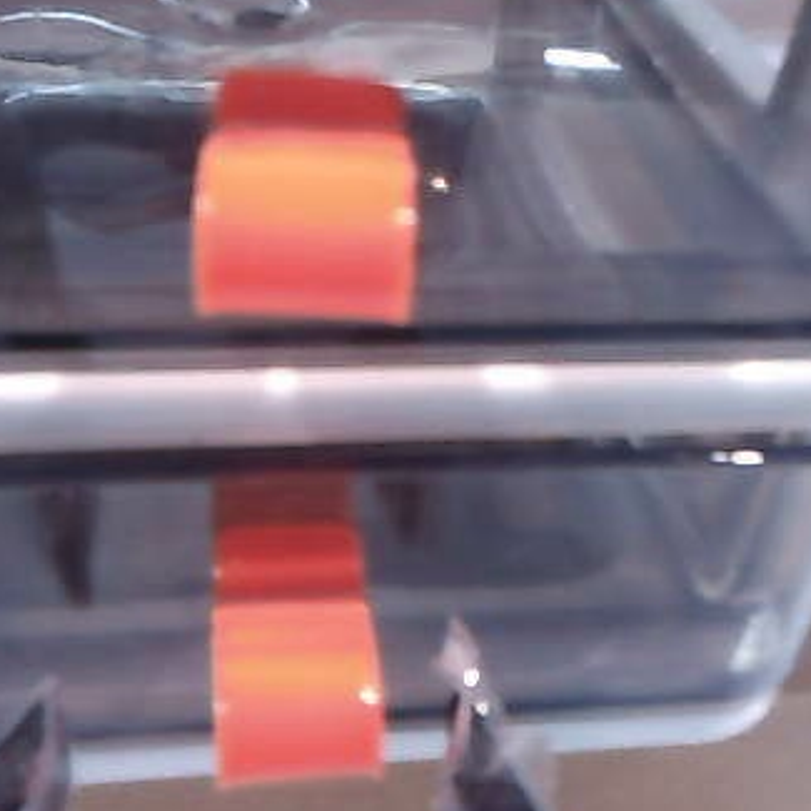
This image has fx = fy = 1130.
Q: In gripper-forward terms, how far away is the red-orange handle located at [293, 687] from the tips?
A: 0.015 metres
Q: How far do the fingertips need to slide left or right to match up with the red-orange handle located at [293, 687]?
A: 0.002 metres to the right
